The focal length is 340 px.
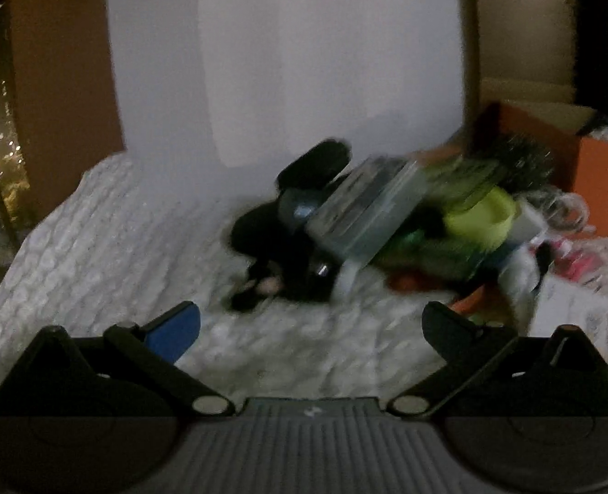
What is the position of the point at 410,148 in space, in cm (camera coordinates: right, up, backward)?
(13.8, 12.6, -41.7)

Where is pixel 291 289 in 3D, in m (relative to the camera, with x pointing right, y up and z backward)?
(-0.008, -0.027, -0.221)

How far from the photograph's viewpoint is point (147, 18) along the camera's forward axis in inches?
12.74

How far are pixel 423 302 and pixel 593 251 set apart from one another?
0.20m

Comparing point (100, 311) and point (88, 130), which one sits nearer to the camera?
point (100, 311)

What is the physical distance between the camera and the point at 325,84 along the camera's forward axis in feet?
1.24

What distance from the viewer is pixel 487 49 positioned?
0.34m

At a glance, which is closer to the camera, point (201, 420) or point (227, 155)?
point (201, 420)

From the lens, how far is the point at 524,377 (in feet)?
0.20

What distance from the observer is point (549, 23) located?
310 millimetres

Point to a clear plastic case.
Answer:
(365, 209)

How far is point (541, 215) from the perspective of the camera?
9.53 inches

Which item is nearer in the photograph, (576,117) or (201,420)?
(201,420)

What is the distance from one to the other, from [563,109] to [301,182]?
0.40 m

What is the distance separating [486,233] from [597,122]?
36.9cm

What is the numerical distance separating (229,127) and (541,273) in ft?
1.21

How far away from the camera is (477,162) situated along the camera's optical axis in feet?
0.76

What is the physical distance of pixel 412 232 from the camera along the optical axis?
0.23 m
